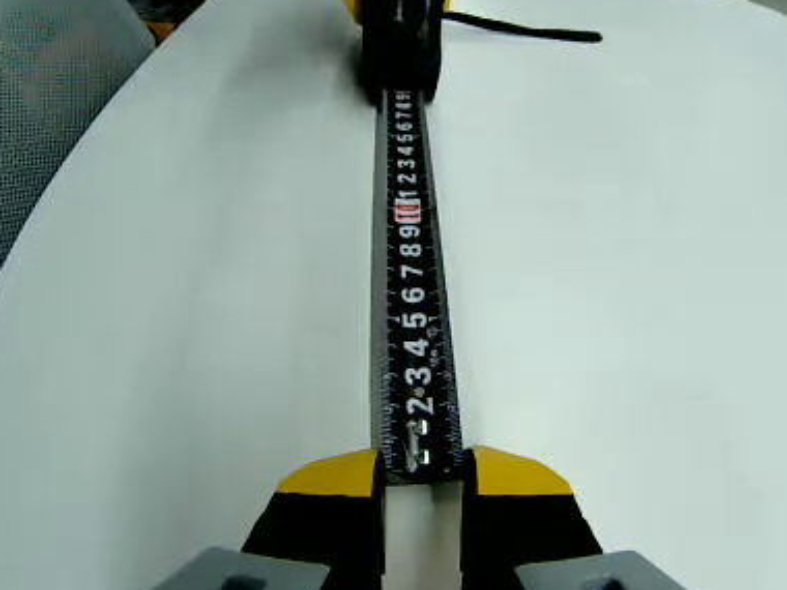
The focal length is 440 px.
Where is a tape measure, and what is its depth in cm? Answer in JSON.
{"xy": [417, 427], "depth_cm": 12.0}
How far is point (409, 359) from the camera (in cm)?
13.5
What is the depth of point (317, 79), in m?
0.276
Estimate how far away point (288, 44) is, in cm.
31.9
